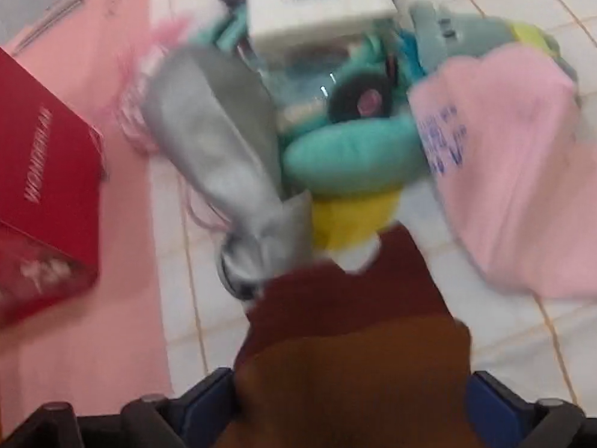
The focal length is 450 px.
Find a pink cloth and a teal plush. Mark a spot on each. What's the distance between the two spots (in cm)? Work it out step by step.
Pink cloth: at (552, 216), depth ~ 18.1 cm
Teal plush: at (359, 156), depth ~ 18.7 cm
Difference in the image plane ~ 8.7 cm
Depth difference = 18.7 - 18.1 = 0.6 cm
Total distance = sqrt(difference in the image plane**2 + depth difference**2) = sqrt(8.7**2 + 0.6**2) = 8.7 cm
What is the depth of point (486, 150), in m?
0.173
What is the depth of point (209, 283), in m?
0.213
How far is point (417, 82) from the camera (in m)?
0.189
